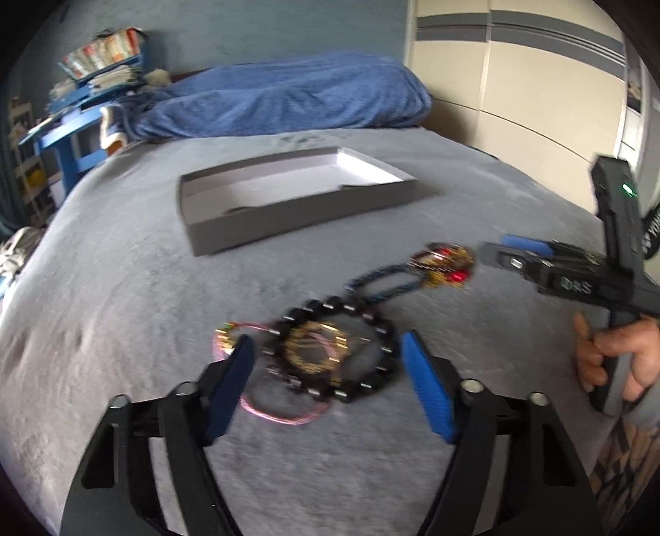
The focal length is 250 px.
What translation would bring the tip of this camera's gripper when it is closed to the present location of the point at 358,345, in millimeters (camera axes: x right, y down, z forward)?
(18, 13, 30)

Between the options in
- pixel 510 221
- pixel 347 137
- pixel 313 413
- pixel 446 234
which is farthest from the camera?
pixel 347 137

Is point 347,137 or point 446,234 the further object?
point 347,137

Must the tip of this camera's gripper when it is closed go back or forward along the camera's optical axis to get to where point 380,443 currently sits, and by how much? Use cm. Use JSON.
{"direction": "back", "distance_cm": 2.0}

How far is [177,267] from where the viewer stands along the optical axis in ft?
0.692

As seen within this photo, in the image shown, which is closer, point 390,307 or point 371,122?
point 390,307

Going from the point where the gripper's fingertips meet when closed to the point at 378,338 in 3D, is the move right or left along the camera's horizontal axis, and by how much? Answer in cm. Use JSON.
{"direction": "right", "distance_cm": 3.2}

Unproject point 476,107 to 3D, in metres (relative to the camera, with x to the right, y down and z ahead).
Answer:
(0.895, -1.011, 1.119)

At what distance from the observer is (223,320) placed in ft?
0.557

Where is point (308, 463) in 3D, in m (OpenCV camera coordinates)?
(-0.011, 0.096, 0.101)

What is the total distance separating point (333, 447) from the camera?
0.357ft

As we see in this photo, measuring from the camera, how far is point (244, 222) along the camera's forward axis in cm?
22.3

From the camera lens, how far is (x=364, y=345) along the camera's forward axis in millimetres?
161

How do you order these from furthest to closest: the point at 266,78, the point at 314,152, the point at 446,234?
the point at 266,78 > the point at 314,152 > the point at 446,234

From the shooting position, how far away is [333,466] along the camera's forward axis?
100 mm

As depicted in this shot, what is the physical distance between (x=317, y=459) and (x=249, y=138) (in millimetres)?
824

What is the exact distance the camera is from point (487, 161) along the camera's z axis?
0.633m

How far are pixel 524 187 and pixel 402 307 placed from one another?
580 mm

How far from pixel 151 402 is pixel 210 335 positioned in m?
0.098

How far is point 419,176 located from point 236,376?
46.8 cm

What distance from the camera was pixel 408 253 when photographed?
0.244 metres

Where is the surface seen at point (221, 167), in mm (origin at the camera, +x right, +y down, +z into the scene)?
(-167, -162, 341)

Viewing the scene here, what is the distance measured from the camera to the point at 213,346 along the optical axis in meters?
0.152

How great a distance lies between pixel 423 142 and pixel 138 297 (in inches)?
33.93

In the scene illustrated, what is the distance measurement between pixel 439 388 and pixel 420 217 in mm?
270

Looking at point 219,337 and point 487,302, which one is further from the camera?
point 487,302

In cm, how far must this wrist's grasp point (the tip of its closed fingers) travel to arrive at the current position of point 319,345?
3.1
